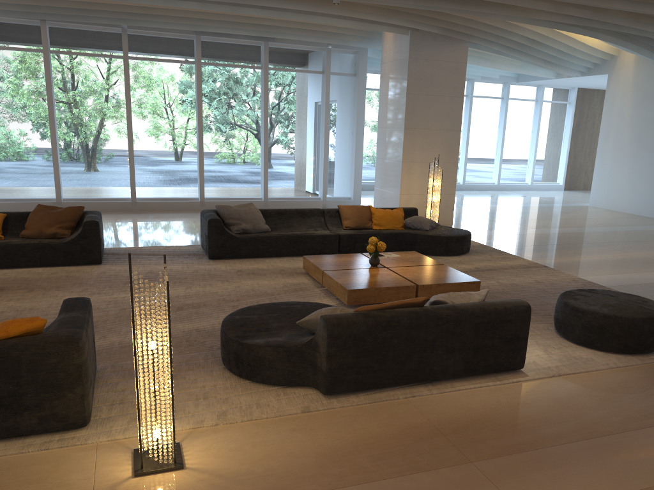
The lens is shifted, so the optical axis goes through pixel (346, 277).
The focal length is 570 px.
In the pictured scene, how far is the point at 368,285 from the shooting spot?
597 cm

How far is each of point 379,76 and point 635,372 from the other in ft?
46.7

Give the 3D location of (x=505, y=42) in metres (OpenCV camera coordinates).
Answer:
(3.20, -4.74, 11.40)

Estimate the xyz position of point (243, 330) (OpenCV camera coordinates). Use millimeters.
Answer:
(-776, 396, 4271)

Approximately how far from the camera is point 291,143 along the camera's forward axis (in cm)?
1271

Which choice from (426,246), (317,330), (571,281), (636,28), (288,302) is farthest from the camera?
(636,28)

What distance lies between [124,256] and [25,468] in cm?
504

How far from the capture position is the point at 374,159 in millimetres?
17647

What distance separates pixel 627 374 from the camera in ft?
14.9

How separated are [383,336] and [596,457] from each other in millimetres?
1498

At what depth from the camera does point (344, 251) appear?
8382 millimetres

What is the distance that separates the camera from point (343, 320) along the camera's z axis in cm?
381

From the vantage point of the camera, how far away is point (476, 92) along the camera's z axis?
1831cm

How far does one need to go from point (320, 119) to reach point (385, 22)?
3.93 m

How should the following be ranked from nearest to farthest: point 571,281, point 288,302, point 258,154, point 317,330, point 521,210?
point 317,330 < point 288,302 < point 571,281 < point 258,154 < point 521,210

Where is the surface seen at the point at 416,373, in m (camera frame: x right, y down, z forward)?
(0.50, 0.69, 4.08)

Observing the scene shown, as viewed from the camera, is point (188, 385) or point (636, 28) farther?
point (636, 28)

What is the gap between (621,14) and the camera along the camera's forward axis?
837 cm

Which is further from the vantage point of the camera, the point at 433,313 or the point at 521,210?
the point at 521,210

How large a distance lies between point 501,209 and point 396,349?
1118 cm

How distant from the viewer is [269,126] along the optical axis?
40.8ft

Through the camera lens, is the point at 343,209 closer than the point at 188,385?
No

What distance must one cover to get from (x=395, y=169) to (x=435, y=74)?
1.91m
